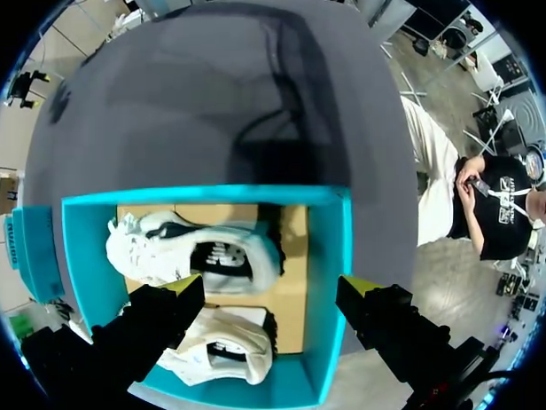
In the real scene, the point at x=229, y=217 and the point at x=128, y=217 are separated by 15.3 centimeters, point to point.
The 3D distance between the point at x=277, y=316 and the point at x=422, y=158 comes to 84.3 centimeters.
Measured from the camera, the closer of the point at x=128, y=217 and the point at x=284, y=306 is the point at x=128, y=217.
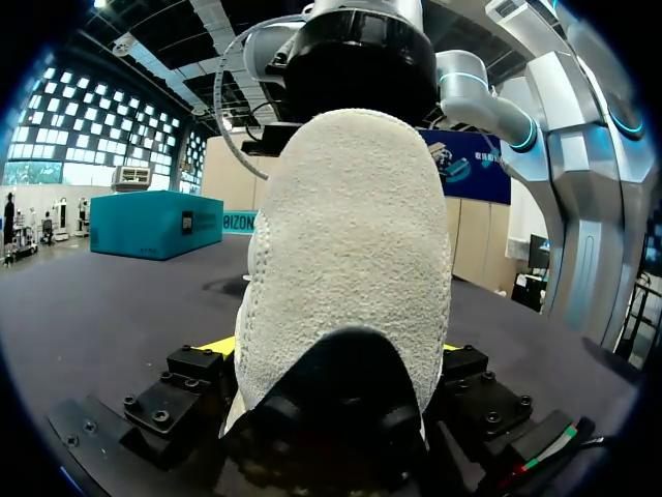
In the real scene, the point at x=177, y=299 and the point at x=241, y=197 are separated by 242.8 centimeters, point to point.
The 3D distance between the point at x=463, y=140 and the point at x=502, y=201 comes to 64.1 centimeters.
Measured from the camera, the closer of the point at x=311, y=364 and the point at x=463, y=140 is the point at x=311, y=364.
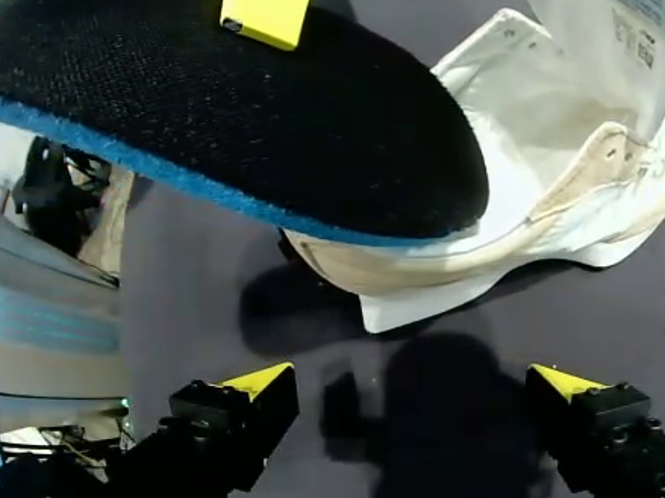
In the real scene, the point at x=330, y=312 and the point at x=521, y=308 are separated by 11.8 centimeters, point to point.
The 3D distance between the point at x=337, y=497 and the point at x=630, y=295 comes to 23.7 centimeters.
